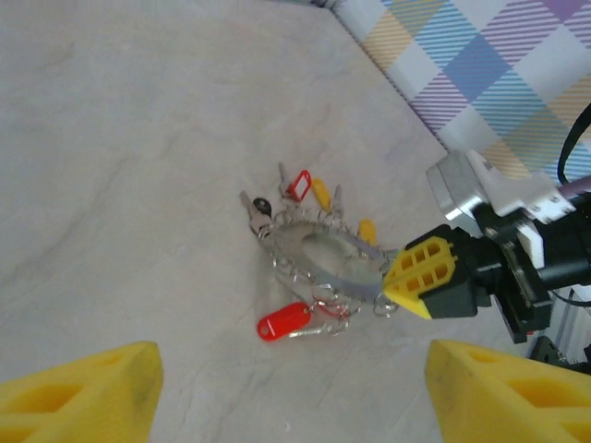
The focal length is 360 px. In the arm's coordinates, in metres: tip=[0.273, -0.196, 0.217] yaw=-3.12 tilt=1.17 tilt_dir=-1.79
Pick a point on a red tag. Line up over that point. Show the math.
Red tag: at (292, 317)
Going straight down, the gripper lands: below the picture
Error right in the picture ≈ 0.102 m
Error up in the picture ≈ 0.098 m
Picture right, in the arm's axes = (cos(yaw), sin(yaw)) = (cos(-3.12), sin(-3.12)) = (-1.000, -0.022)
Picture up, in the arm's axes = (-sin(yaw), cos(yaw)) = (0.022, -1.000)
Move = error right × picture right + error up × picture up = 0.102 × (-1.000, -0.022) + 0.098 × (0.022, -1.000) = (-0.100, -0.100) m
Target = tip + move = (0.273, -0.196) + (-0.100, -0.100) = (0.173, -0.296) m
Distance to move = √((-0.100)² + (-0.100)²) = 0.141 m
Lined up before the move (within 0.02 m)? 0.141 ≥ 0.02, so no
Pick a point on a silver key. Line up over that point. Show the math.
Silver key: at (259, 221)
Going straight down, the gripper lands: below the picture
Error right in the picture ≈ 0.072 m
Error up in the picture ≈ 0.203 m
Picture right, in the arm's axes = (cos(yaw), sin(yaw)) = (cos(-3.12), sin(-3.12)) = (-1.000, -0.022)
Picture up, in the arm's axes = (-sin(yaw), cos(yaw)) = (0.022, -1.000)
Move = error right × picture right + error up × picture up = 0.072 × (-1.000, -0.022) + 0.203 × (0.022, -1.000) = (-0.068, -0.205) m
Target = tip + move = (0.273, -0.196) + (-0.068, -0.205) = (0.205, -0.401) m
Distance to move = √((-0.068)² + (-0.205)²) = 0.216 m
Lined up before the move (within 0.02 m)? 0.216 ≥ 0.02, so no
